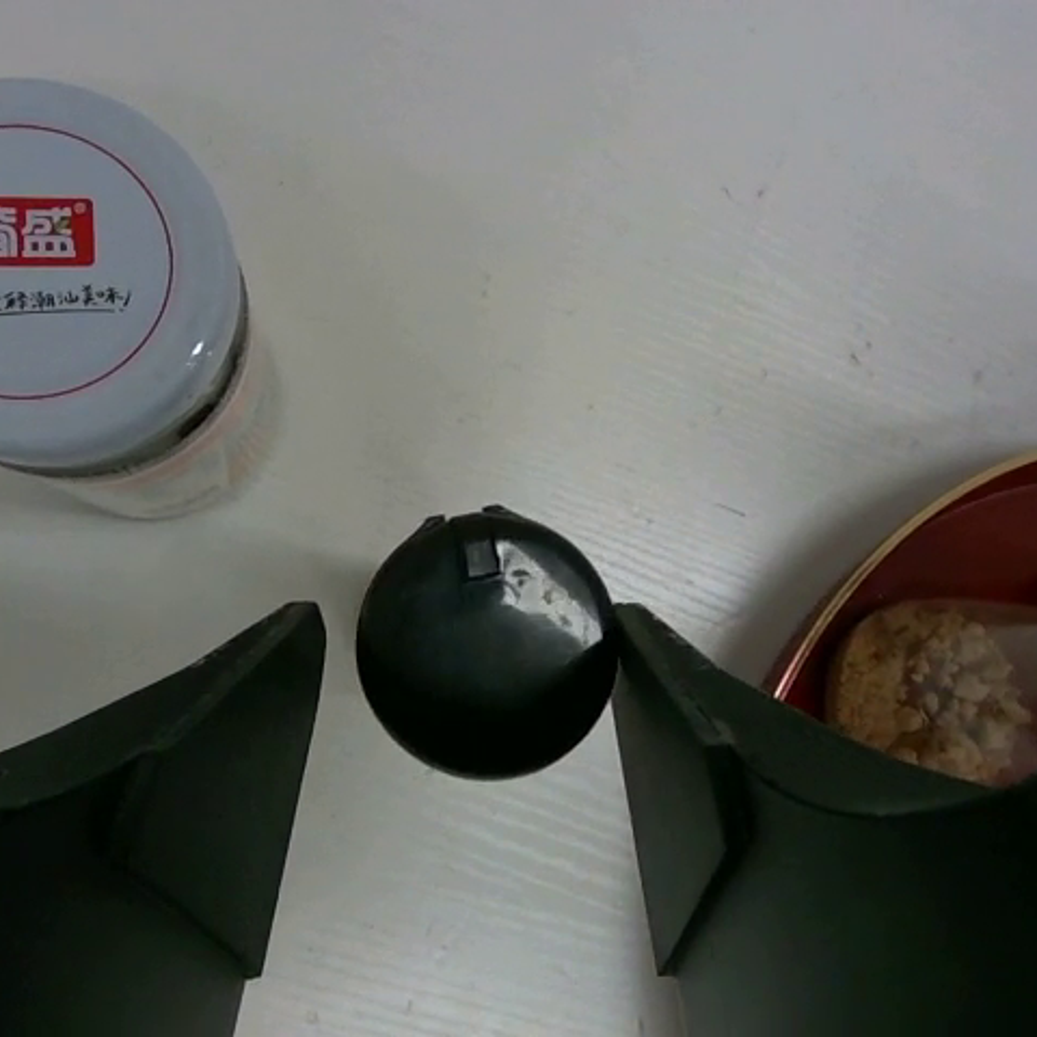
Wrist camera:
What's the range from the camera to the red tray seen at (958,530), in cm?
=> 25.5 centimeters
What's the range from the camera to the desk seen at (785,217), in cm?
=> 26.1 centimeters
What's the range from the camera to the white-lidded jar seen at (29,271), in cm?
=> 13.0 centimeters
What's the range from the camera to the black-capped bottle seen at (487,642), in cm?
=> 12.5 centimeters
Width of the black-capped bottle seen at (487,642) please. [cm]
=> 4.1 centimeters
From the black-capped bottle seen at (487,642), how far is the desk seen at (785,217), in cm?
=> 20.0 centimeters
